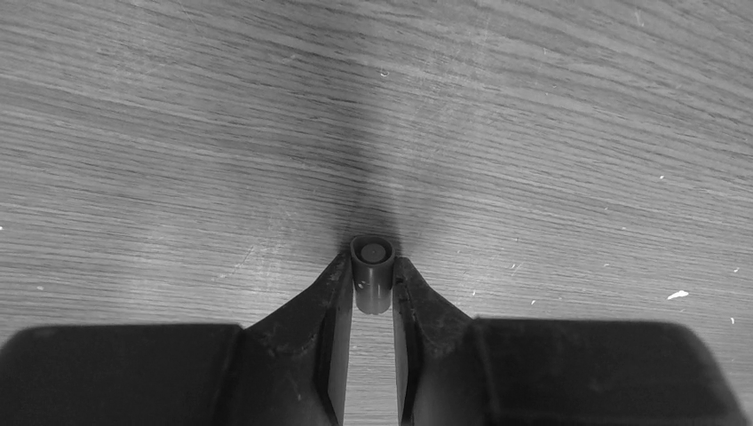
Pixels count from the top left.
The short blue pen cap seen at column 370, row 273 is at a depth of 13.4 centimeters.
